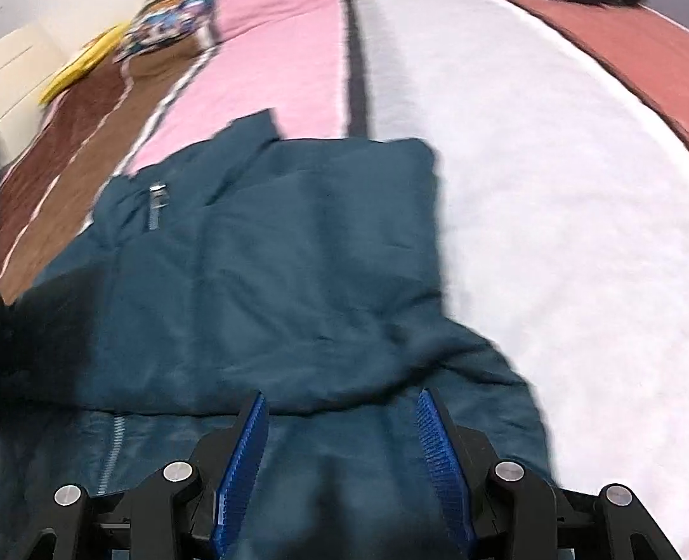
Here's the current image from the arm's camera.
pixel x=85, y=456 or pixel x=52, y=243 in front: pixel x=85, y=456
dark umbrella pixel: not visible
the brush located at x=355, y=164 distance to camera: not in frame
depth reading for the teal jacket located at x=283, y=280: 24.2cm
